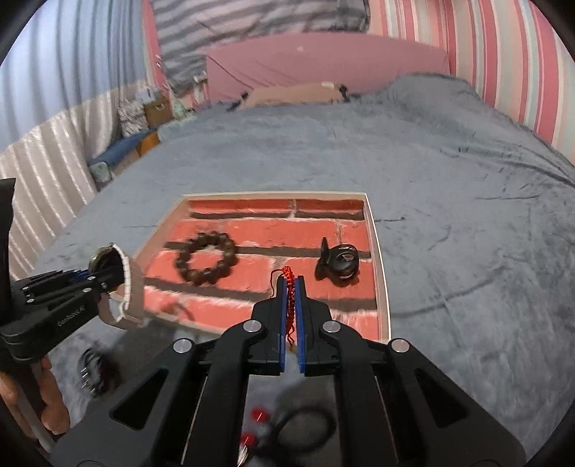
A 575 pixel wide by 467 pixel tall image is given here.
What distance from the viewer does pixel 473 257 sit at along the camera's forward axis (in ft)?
0.791

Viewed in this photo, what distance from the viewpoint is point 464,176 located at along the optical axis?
0.398 m

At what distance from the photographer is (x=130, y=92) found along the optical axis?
1.423 metres

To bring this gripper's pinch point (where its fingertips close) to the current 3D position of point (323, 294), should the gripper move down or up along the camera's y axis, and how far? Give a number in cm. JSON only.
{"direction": "down", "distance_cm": 3.7}

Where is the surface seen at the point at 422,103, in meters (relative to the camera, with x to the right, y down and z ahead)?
(0.639, -0.592, 0.784)

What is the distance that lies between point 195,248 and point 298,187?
22.3 centimetres

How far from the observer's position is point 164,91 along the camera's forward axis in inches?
62.84

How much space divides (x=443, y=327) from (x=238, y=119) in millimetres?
1125

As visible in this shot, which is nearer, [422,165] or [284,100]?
[422,165]

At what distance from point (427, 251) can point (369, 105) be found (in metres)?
1.115

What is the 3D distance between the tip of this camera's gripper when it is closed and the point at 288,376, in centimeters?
11.0

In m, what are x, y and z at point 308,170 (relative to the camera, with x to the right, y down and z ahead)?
(0.048, -0.130, 0.480)

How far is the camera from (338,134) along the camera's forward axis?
668 millimetres

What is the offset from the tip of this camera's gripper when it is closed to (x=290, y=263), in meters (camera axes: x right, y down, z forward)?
(0.004, 0.008, 0.154)

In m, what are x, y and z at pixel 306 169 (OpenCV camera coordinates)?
(0.044, -0.133, 0.484)

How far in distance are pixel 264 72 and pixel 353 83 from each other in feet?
2.211

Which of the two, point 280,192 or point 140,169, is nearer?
point 280,192

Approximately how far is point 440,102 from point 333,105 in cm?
59.7

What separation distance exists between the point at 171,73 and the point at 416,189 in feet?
6.935

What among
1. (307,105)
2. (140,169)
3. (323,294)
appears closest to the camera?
(323,294)

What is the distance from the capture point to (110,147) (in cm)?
136.9

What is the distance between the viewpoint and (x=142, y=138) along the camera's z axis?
4.829 ft

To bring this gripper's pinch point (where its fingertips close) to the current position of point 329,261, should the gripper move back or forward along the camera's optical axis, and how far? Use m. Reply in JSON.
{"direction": "forward", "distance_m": 0.109}

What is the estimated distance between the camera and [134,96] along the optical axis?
4.908ft

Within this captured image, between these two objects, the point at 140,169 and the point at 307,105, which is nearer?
the point at 140,169

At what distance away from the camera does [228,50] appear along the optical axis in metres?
1.300

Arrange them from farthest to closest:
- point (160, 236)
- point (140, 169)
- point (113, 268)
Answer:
1. point (140, 169)
2. point (160, 236)
3. point (113, 268)
